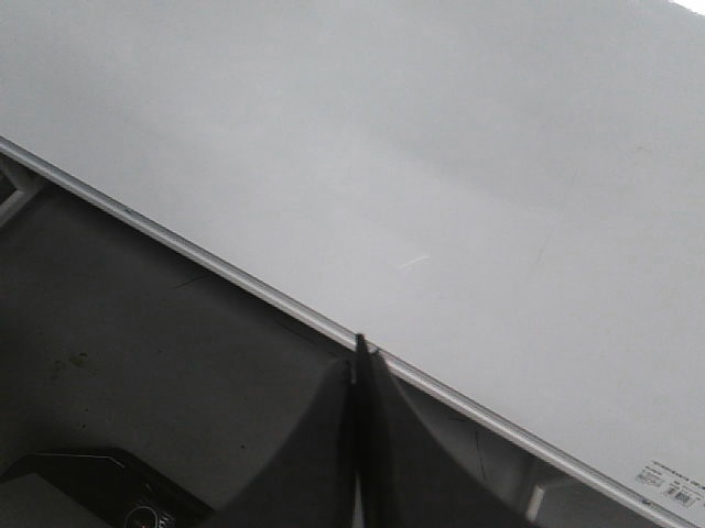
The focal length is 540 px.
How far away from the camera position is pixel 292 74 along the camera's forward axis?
40.6 centimetres

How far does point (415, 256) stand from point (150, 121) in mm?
260

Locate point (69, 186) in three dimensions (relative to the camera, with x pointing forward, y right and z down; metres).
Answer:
(0.544, -0.278, -0.065)

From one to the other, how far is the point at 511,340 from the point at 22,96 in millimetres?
499

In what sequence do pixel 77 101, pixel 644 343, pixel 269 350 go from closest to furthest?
1. pixel 644 343
2. pixel 77 101
3. pixel 269 350

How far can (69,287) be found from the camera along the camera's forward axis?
1243 mm

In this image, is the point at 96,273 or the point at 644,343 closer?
the point at 644,343

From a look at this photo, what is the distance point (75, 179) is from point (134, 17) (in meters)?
0.185

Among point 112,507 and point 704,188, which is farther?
point 112,507

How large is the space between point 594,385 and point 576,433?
5.1 centimetres

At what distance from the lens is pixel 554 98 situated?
34.4cm

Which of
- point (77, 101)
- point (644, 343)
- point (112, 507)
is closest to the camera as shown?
point (644, 343)

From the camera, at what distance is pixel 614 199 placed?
0.356 meters

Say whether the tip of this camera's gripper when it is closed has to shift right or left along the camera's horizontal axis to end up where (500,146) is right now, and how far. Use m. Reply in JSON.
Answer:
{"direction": "right", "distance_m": 0.100}

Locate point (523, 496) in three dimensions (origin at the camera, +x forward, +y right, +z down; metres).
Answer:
(1.066, 0.340, 0.478)

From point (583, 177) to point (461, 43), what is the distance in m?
0.118

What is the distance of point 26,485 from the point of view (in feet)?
2.609

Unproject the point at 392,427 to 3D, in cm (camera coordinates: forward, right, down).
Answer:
(8.3, 0.7, 2.7)

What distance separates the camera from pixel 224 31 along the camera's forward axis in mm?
414

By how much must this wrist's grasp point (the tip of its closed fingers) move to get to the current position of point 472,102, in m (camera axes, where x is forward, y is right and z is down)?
(0.248, 0.079, -0.132)

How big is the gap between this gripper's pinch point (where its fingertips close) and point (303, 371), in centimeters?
109.8

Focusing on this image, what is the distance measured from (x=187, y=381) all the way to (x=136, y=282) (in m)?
0.270

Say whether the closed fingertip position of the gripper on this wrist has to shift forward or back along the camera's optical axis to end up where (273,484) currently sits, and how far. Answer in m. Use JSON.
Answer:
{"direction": "back", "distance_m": 0.047}

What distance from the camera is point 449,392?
47.1 centimetres

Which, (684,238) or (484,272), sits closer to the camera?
(684,238)

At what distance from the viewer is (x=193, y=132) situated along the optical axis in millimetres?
464

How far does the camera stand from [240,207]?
47.8 centimetres
